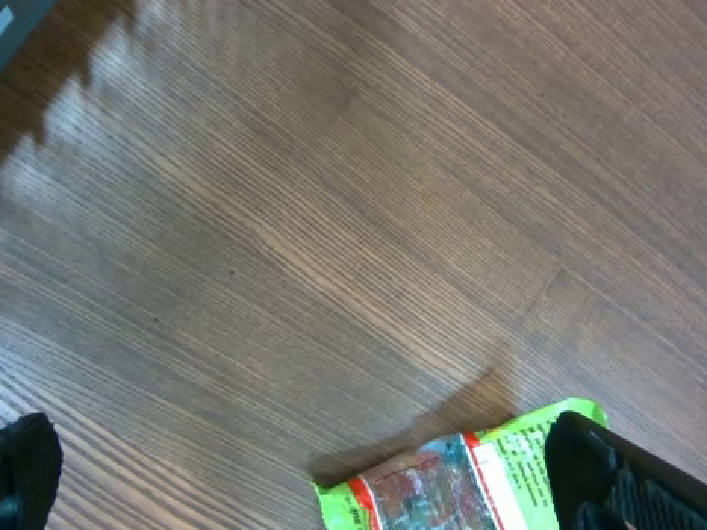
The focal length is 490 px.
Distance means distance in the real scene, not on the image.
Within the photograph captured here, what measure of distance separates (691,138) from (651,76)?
0.049m

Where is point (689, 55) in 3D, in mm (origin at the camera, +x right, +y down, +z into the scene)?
(216, -136, 338)

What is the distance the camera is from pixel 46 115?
230 mm

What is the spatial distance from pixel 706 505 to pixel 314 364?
8.72 inches

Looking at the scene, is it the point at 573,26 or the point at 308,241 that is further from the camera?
the point at 573,26

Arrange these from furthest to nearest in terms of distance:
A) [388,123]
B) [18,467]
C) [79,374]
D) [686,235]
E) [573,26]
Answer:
[686,235] → [573,26] → [388,123] → [79,374] → [18,467]

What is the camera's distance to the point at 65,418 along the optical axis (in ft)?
0.783

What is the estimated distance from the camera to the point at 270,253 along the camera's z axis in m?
0.265

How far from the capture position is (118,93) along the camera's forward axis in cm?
23.9

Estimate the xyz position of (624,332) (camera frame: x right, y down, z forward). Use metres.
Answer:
(0.173, 0.043, 0.333)

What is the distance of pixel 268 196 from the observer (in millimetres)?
263

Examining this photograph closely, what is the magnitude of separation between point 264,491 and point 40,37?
0.265 metres

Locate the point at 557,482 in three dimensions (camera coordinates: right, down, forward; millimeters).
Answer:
(38, 41, 95)

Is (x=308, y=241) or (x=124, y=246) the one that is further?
(x=308, y=241)

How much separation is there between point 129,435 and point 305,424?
9.4 centimetres

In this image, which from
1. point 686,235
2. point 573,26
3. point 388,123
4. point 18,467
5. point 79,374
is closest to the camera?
point 18,467

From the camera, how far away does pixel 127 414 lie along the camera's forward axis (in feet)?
0.811

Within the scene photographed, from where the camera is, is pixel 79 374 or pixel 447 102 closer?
pixel 79 374

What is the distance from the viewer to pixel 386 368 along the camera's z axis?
0.287m

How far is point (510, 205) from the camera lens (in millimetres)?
306

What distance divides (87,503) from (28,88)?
0.215 meters

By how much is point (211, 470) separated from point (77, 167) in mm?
175

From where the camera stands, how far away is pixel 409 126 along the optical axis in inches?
11.22
